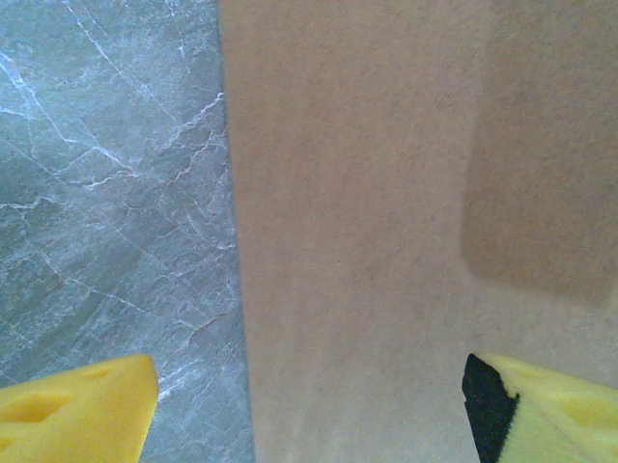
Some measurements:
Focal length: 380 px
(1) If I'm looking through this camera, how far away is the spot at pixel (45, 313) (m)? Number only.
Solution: 0.11
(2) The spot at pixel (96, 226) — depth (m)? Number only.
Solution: 0.12
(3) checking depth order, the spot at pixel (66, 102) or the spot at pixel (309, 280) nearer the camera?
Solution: spot at pixel (66, 102)
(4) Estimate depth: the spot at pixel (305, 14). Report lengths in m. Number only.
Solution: 0.16
